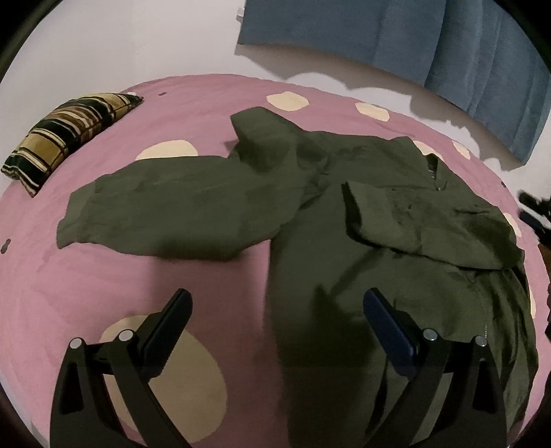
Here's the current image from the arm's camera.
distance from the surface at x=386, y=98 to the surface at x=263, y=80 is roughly 0.464 m
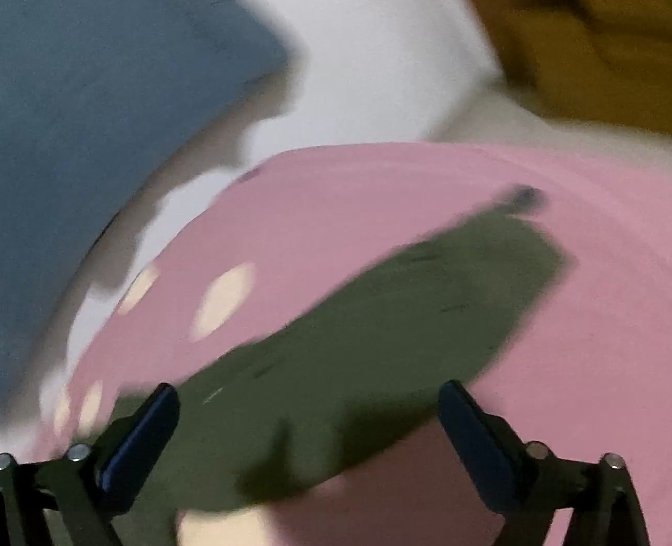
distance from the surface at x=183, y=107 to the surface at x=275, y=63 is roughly 0.324 m
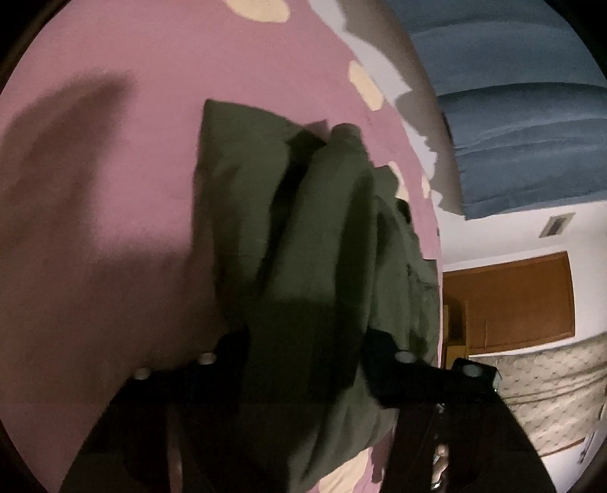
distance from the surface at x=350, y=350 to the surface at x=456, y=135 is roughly 0.716 m
